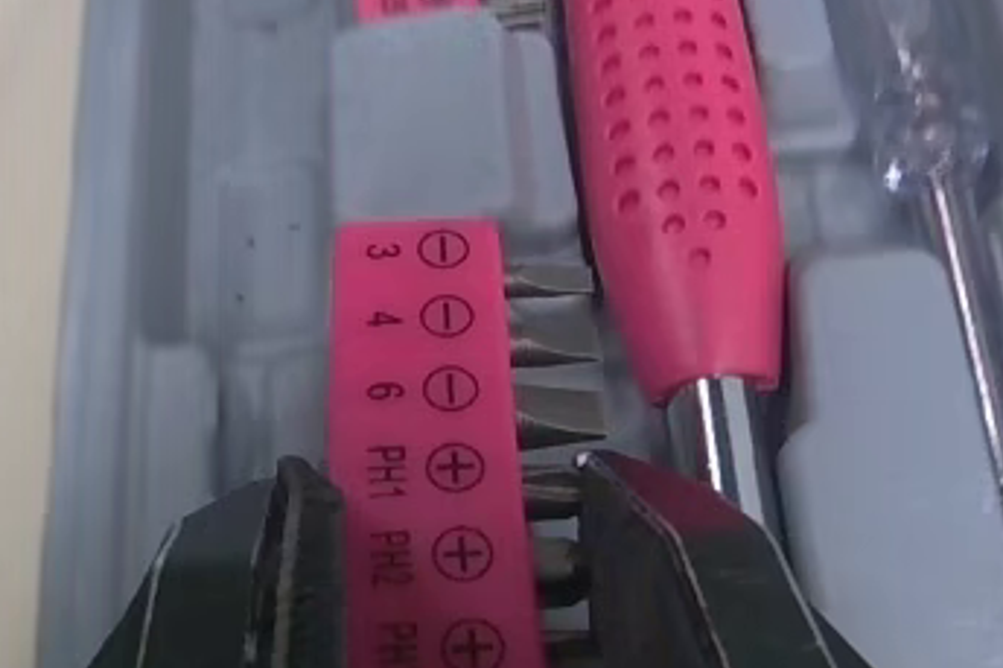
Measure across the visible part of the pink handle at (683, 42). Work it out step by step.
Actual size ≈ 2.2 cm
Edge pixels: (567, 60), (749, 33)
Size in the image = √((749 - 567)² + (60 - 33)²) = 184 px
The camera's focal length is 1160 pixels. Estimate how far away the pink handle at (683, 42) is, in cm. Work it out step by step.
Distance from the camera = focal length × actual size / size in the image = 1160 × 2.2 / 184 = 13.9 cm
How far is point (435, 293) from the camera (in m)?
0.127
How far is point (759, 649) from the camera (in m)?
0.067
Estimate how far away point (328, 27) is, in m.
0.159
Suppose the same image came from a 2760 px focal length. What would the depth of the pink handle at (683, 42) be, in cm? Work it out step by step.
Distance from the camera = focal length × actual size / size in the image = 2760 × 2.2 / 184 = 33.0 cm
